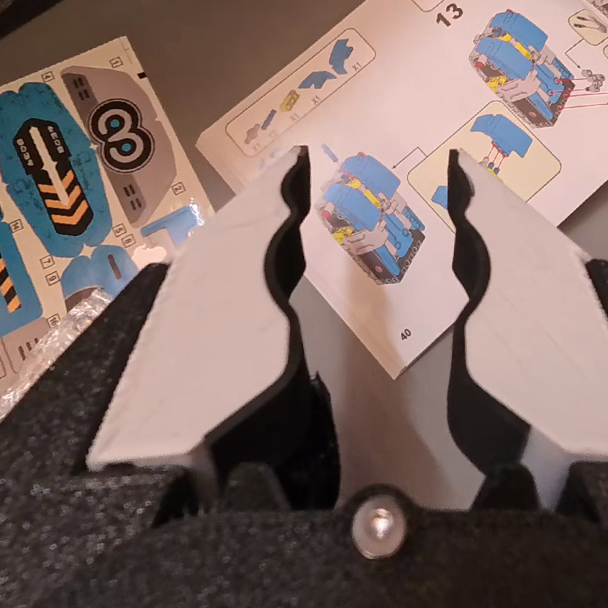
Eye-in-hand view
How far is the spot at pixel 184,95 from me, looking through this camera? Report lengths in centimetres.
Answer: 21.4 centimetres
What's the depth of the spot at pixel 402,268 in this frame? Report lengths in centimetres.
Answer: 19.5 centimetres
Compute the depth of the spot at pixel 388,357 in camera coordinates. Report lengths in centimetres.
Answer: 19.7 centimetres
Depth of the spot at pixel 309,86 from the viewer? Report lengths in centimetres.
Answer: 20.1 centimetres
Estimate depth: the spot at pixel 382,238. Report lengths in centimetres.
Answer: 19.6 centimetres
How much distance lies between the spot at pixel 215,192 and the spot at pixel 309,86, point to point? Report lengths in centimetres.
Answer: 5.9 centimetres
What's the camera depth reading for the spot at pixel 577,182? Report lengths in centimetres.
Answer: 18.1 centimetres
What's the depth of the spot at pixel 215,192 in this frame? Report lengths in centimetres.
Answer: 20.9 centimetres
